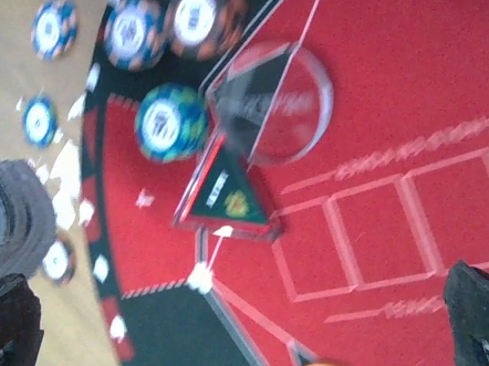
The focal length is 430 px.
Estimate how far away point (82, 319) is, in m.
0.322
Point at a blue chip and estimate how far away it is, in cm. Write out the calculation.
Pixel: (38, 117)
Edges: (40, 94), (40, 147)
Size in the image = 147 - 94 = 53 px
Physical size ≈ 4.1 cm
Depth = focal length · physical size / size in the image = 430 · 4.1 / 53 = 33.3 cm
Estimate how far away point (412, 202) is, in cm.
19.2
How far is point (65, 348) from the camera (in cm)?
33.5
